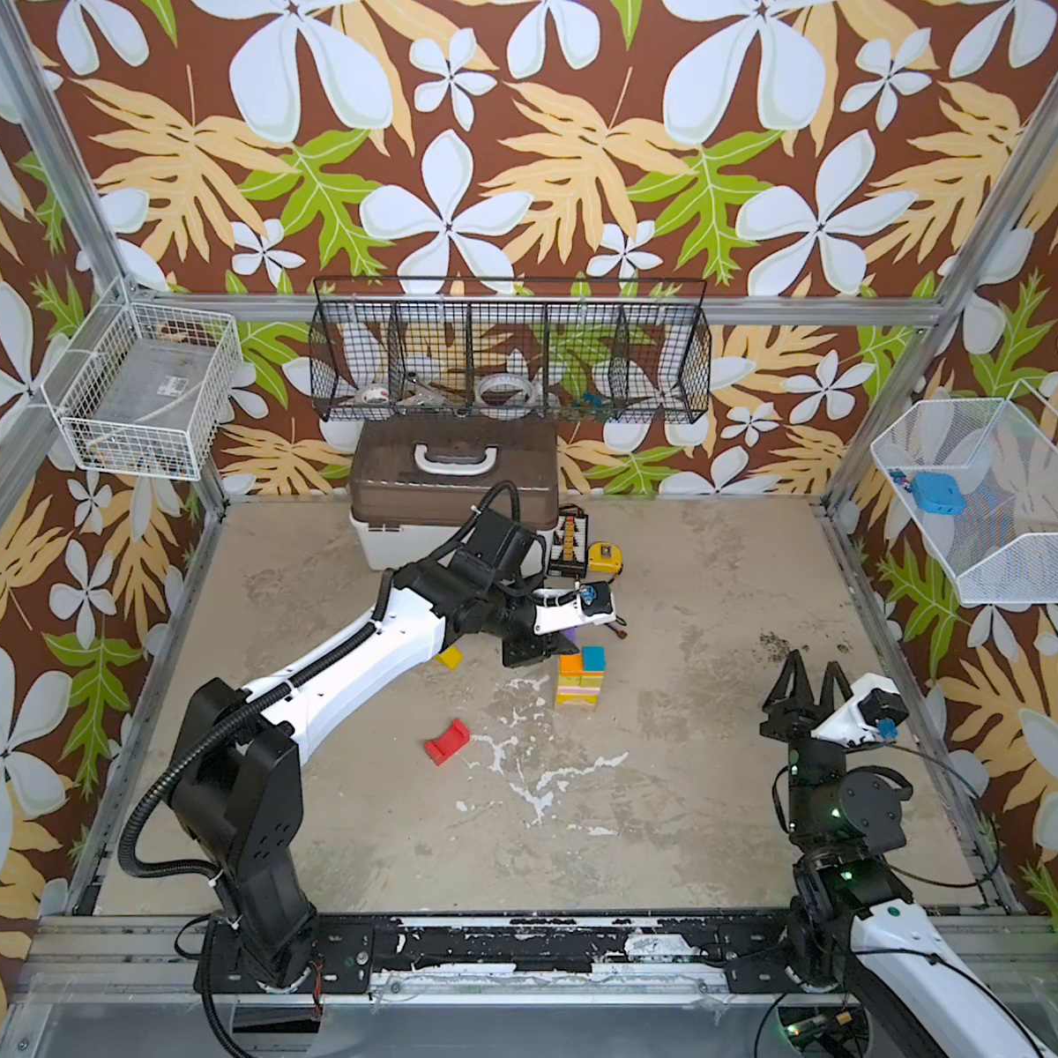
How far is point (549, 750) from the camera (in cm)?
92.0
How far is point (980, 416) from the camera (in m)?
0.890
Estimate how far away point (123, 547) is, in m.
0.967
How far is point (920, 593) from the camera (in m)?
1.029
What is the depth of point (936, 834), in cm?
86.0
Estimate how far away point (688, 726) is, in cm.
94.4
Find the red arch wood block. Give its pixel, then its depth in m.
(441, 750), 0.898 m
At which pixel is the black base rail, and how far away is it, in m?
(381, 950), 0.767 m
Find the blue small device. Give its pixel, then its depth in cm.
(935, 493), 87.4 cm
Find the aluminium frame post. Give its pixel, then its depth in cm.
(851, 468), 119.4 cm
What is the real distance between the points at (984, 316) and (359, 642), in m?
0.965
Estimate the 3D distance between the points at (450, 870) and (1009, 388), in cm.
95.4
